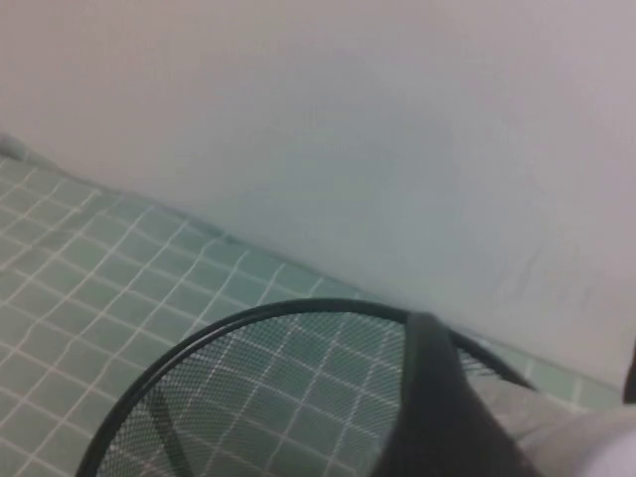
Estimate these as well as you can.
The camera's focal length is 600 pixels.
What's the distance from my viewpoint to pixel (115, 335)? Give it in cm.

approximately 73.4 cm

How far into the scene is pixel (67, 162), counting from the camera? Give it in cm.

approximately 86.1 cm

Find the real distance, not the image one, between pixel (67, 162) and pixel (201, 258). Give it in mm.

approximately 242 mm

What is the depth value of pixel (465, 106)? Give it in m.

approximately 0.477 m

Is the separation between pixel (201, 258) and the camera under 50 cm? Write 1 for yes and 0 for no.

0

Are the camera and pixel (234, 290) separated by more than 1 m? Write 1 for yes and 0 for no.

0

